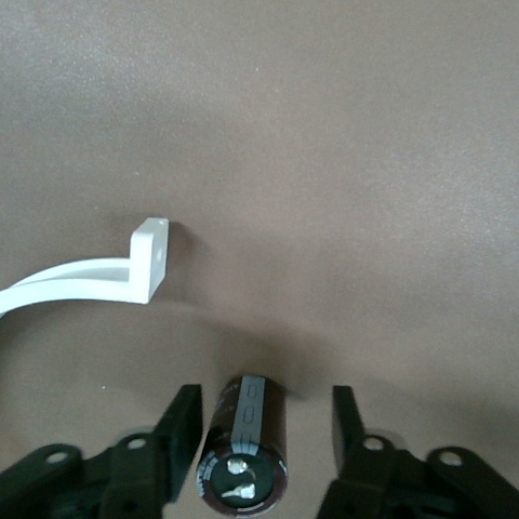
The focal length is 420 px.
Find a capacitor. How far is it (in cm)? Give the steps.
Location: (241, 467)
Edge pixels: (203, 446), (284, 446)
Span in pixels = 284 − 203 = 81 px
Real span ≈ 2.7 cm
Depth = focal length × real span ÷ span in pixels = 420 × 2.7 ÷ 81 = 14.0 cm
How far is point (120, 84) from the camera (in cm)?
15.0
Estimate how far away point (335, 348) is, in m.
0.171
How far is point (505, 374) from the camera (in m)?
0.174
